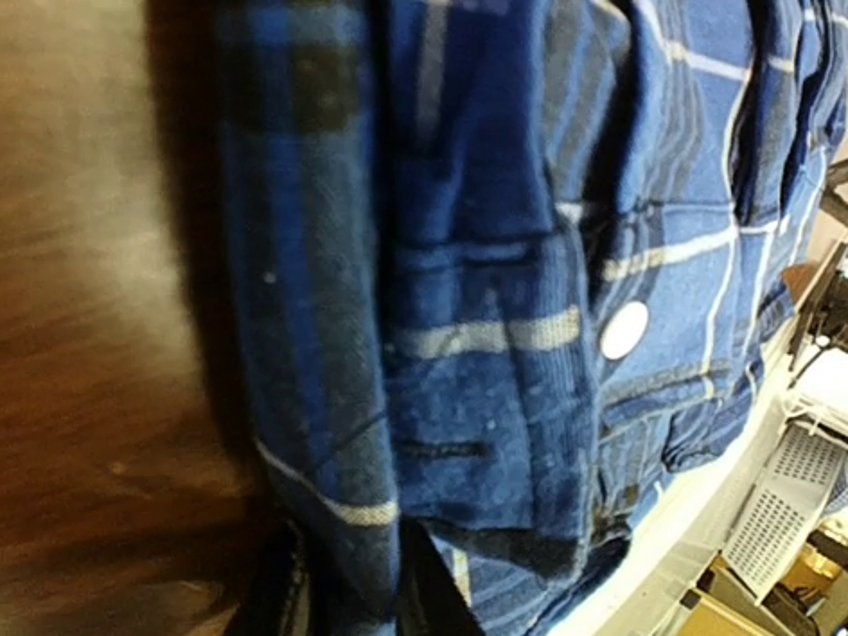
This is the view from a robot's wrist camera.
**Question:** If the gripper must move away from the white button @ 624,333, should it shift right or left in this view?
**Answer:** Left

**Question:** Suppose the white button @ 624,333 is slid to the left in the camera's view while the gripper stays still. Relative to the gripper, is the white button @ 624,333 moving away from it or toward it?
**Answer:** Toward it

